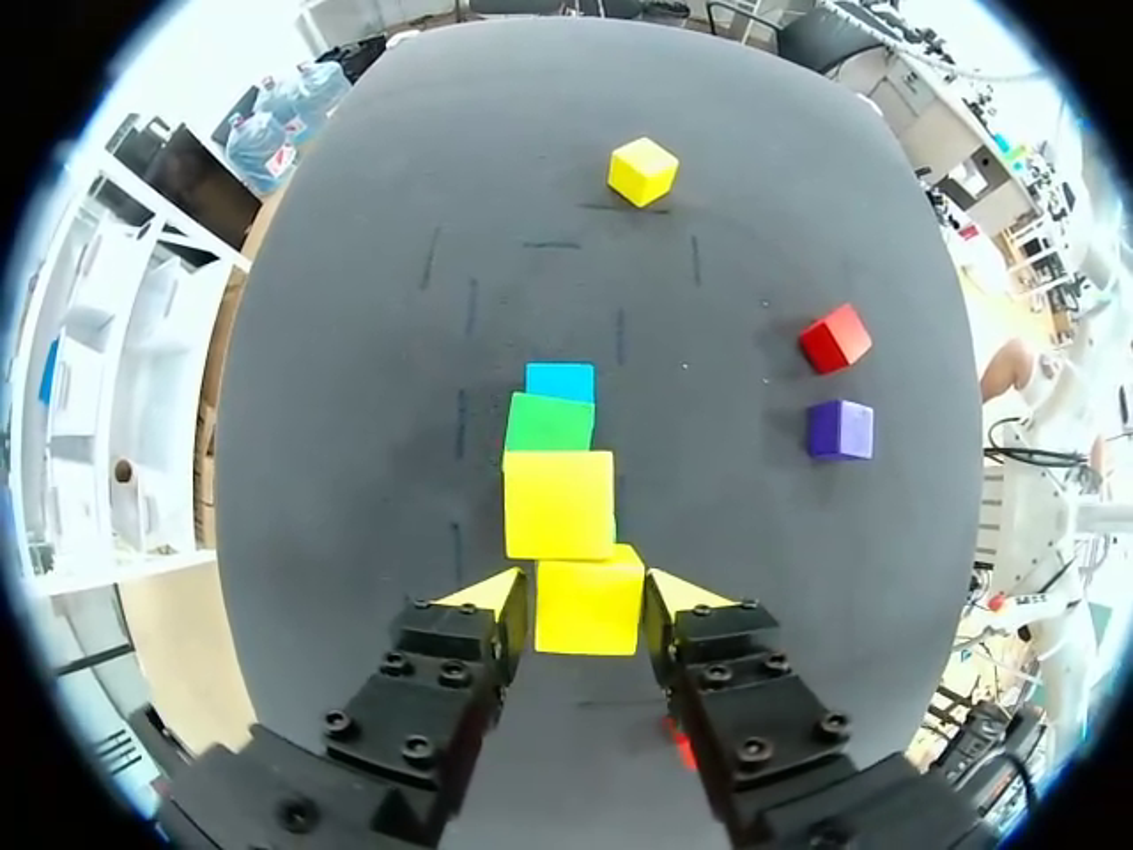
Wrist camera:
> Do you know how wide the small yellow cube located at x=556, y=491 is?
30 millimetres.
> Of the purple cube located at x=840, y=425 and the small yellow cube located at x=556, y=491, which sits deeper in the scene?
The purple cube.
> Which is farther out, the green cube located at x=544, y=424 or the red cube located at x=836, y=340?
The red cube.
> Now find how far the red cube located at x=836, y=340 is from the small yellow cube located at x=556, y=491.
179 millimetres.
